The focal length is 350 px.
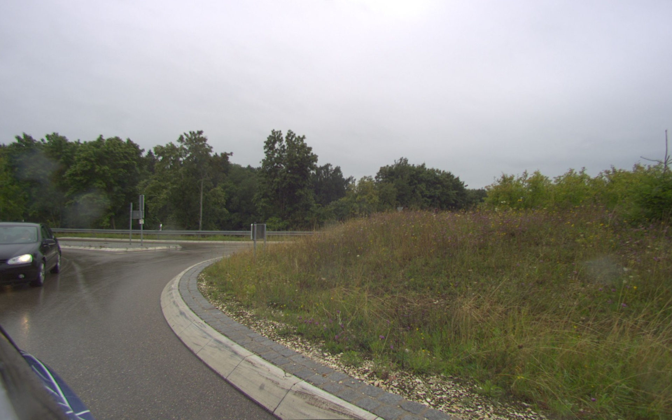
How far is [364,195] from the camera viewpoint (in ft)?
140

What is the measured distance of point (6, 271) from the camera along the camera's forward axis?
24.7 ft

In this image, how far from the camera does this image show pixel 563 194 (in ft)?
32.5

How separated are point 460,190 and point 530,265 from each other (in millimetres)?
65343

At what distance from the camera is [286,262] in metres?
8.78

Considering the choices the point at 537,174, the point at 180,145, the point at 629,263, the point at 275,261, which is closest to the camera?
the point at 629,263

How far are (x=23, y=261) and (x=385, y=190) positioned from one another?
44246 millimetres

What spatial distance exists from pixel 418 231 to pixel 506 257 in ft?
8.25

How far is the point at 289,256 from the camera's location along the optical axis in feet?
31.4

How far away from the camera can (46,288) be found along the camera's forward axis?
25.2 feet

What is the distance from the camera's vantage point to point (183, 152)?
4389 centimetres

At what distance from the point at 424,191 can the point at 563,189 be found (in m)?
47.5

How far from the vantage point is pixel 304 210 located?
3646cm

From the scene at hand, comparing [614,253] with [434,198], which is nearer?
[614,253]

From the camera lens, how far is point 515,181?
11095mm

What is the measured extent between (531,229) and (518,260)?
1.05 meters

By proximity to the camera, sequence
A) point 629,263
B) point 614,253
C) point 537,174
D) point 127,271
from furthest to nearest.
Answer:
point 537,174
point 127,271
point 614,253
point 629,263

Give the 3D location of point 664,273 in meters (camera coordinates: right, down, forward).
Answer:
(3.89, 0.74, 4.07)

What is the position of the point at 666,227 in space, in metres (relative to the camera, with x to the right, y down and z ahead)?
(5.62, 0.31, 5.84)

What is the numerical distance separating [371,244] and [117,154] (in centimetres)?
4387

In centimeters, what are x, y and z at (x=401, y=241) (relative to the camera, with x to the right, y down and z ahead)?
(168, 76, 832)

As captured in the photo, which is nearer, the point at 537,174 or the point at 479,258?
the point at 479,258

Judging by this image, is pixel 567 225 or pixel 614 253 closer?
pixel 614 253
